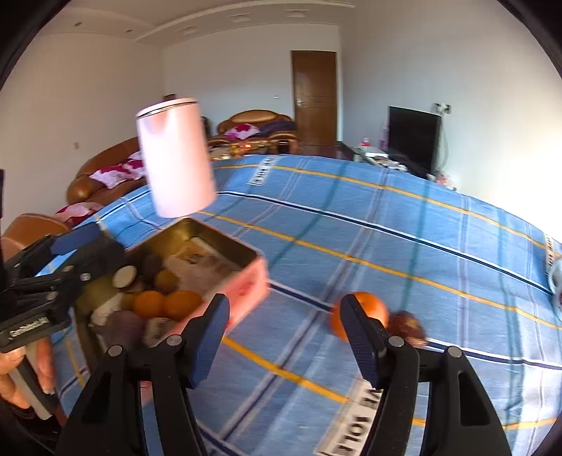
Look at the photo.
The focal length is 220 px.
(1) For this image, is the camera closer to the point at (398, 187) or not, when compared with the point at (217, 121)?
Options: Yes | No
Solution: Yes
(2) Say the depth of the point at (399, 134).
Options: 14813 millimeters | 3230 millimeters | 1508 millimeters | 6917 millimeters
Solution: 1508 millimeters
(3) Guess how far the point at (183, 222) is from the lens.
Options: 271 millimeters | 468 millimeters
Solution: 271 millimeters
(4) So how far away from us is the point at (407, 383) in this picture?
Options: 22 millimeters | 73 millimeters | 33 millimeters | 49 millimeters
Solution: 49 millimeters
